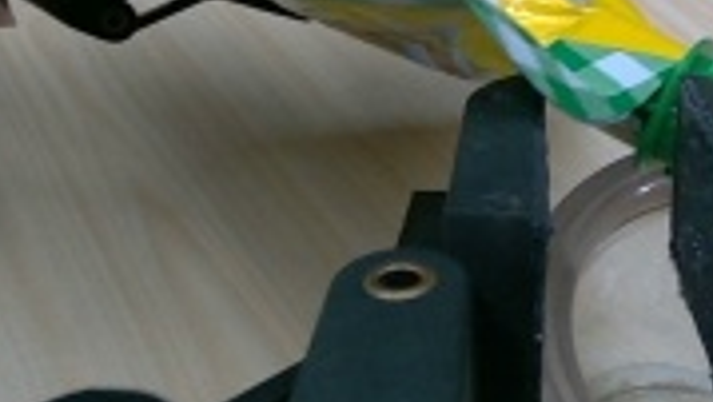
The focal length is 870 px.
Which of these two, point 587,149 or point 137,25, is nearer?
point 137,25

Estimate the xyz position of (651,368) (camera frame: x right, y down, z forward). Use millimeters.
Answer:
(77, 44, 222)

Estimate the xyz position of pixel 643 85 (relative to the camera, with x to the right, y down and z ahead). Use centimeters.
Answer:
(3.3, -1.3, 9.5)

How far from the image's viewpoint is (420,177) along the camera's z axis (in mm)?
277

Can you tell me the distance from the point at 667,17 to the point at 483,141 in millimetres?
255

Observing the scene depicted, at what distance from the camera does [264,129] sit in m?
0.298

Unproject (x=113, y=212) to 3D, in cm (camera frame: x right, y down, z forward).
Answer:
(-7.1, 0.2, 28.3)

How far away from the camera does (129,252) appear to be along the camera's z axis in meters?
0.273

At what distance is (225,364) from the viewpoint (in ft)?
0.807

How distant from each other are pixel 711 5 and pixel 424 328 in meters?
0.292

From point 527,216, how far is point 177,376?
0.186 metres

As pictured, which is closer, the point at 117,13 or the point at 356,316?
the point at 356,316

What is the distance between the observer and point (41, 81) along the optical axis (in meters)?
0.324

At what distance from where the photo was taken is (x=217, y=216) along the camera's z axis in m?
0.277

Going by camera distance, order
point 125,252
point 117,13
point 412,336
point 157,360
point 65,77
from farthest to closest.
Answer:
1. point 65,77
2. point 125,252
3. point 157,360
4. point 117,13
5. point 412,336

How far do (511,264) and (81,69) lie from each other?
0.911 ft

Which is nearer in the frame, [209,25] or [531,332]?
[531,332]

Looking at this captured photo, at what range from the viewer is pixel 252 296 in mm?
258

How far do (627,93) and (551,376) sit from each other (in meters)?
0.053

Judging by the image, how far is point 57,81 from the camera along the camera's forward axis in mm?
323

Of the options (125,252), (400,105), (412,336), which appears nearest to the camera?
(412,336)

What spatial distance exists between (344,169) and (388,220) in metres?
0.026

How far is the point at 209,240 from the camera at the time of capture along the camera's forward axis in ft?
0.892
